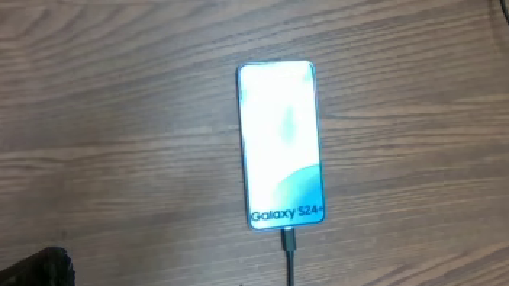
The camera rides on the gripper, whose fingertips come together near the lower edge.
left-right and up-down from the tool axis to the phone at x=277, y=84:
left by 1 inch and down by 4 inches
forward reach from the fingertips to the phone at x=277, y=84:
14 inches
